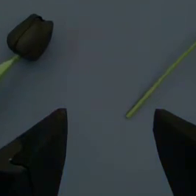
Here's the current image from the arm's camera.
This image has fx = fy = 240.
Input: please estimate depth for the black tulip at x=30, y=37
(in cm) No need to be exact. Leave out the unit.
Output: 22
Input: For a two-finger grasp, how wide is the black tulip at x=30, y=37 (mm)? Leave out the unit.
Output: 35
